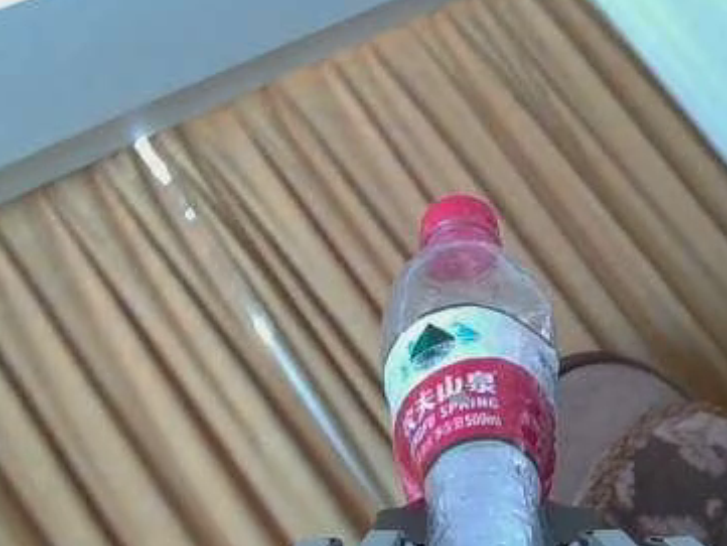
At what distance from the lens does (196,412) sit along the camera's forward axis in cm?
220.1

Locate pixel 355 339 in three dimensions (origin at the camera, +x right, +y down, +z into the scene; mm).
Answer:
(-23, 200, 2380)

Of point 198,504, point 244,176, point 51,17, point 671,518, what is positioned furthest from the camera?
point 244,176

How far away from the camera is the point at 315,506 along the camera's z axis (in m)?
2.13

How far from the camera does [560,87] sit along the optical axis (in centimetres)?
288.8

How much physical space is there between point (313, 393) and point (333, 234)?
526 mm

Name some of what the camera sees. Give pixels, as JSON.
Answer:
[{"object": "bottle", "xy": [474, 414]}]

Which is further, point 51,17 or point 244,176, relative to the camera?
point 244,176

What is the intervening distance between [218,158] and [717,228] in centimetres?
172.0

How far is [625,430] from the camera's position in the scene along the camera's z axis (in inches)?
66.28

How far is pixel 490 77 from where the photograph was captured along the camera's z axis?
2.85 metres

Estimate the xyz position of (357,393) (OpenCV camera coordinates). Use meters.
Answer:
(-0.017, 0.352, 2.297)

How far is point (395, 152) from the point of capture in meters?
2.67

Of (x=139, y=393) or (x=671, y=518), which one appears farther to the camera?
(x=139, y=393)

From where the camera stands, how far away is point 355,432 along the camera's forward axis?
2240mm

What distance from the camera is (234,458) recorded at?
7.101 feet

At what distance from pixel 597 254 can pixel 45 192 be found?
172.2 centimetres

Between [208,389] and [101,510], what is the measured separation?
0.41 meters
